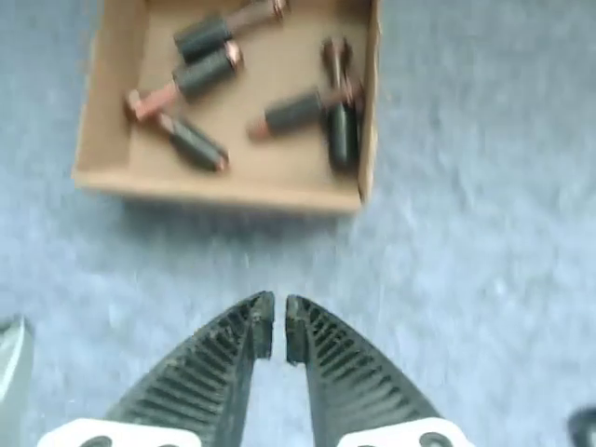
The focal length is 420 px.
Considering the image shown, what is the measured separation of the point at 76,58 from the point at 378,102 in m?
0.204

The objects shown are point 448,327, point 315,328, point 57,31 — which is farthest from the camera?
point 57,31

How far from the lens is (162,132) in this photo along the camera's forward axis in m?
0.267

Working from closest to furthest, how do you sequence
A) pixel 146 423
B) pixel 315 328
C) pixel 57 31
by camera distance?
pixel 146 423 < pixel 315 328 < pixel 57 31

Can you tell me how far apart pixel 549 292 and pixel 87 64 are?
0.325m

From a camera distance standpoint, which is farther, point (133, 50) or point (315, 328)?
point (133, 50)

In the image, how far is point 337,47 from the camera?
261 millimetres

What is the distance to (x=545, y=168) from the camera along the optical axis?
0.251 meters

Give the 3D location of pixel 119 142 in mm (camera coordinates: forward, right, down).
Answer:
(252, -113, -49)

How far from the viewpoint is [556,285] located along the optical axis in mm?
244

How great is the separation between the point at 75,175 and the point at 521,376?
0.266 metres

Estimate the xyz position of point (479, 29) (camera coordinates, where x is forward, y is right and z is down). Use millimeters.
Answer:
(264, 106, -122)

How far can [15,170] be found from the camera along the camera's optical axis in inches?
10.86

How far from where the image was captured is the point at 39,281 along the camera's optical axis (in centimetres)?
26.7

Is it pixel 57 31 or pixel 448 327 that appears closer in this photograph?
pixel 448 327

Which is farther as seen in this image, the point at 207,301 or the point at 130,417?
the point at 207,301

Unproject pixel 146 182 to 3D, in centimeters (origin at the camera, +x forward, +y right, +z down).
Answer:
(21.4, -8.3, -2.1)

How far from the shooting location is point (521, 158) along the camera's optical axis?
0.253 metres

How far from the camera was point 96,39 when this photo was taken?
0.225 m

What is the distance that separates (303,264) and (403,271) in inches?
2.39

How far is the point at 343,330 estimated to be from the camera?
10.9 cm

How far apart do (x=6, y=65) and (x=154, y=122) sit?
11.9 cm

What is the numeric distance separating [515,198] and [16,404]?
0.332m
